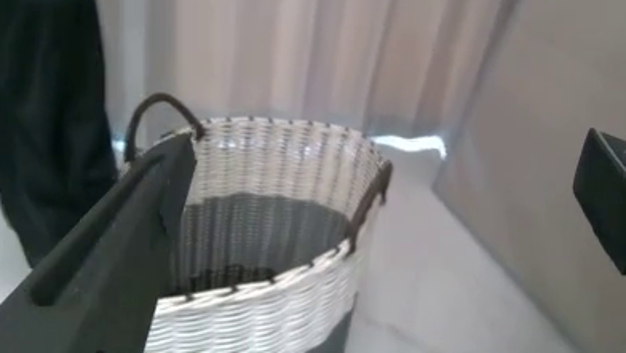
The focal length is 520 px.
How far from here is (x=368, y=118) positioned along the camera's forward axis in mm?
1759

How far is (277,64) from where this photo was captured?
5.073 ft

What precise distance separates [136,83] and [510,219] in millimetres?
1049

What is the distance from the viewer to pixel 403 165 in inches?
66.80

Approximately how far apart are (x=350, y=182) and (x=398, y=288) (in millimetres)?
411

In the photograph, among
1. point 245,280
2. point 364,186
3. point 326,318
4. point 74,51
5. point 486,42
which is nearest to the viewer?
point 74,51

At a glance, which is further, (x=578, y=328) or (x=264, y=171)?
(x=578, y=328)

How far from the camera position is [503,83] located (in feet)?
4.374

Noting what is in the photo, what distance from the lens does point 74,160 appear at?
1.912 feet

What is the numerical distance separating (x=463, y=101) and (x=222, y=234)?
1.155 m

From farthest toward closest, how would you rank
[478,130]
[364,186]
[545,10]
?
1. [478,130]
2. [545,10]
3. [364,186]

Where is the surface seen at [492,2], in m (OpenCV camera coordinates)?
(0.575, -0.557, 1.603)

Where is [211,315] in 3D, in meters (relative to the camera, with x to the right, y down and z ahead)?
(-0.096, 0.133, 0.507)

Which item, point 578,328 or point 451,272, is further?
point 451,272

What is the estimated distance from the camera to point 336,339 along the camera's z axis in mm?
678

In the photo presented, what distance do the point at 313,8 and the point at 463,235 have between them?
29.86 inches

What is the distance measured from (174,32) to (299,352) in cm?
107.2

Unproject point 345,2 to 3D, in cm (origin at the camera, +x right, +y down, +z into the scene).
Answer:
(9.7, -50.8, 149.6)

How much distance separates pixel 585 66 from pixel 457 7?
593 mm

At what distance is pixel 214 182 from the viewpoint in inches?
34.17

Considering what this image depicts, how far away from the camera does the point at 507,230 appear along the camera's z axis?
1.296m

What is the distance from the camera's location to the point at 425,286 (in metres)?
1.214

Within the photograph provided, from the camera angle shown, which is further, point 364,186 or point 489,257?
point 489,257
